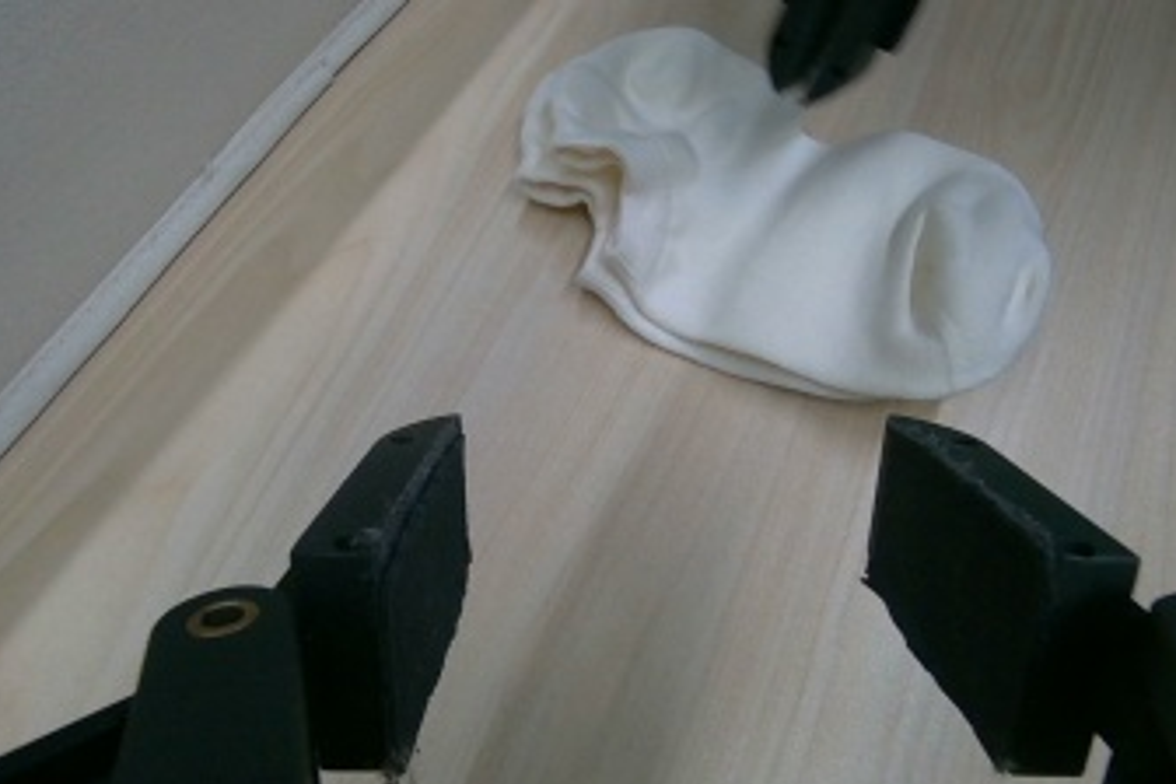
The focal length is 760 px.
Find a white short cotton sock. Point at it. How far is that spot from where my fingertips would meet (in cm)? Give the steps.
Where the fingertips would meet: pixel (670, 470), depth ≈ 11.4 cm
White short cotton sock: pixel (824, 267), depth ≈ 21.5 cm
Forward = object depth - fingertip depth = 21.5 - 11.4 = 10.1 cm
Right of the fingertips ≈ 5.2 cm
Down from the fingertips ≈ -5.1 cm
Distance = √(forward² + right² + down²) = √(10.1² + 5.2² + (-5.1)²) = 12.5 cm
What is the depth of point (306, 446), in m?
0.19
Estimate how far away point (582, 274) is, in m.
0.21
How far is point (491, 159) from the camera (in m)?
0.23
